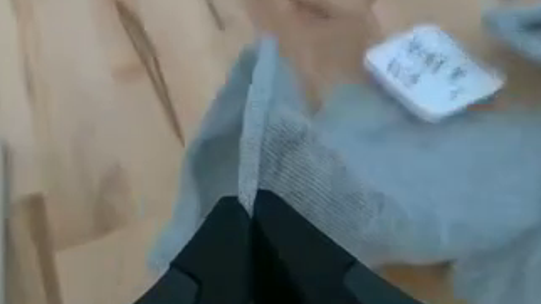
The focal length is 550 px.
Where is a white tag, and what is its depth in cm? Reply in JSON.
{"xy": [427, 73], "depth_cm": 21.8}
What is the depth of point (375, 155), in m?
0.211
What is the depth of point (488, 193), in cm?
19.8
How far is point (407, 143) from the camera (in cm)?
21.2
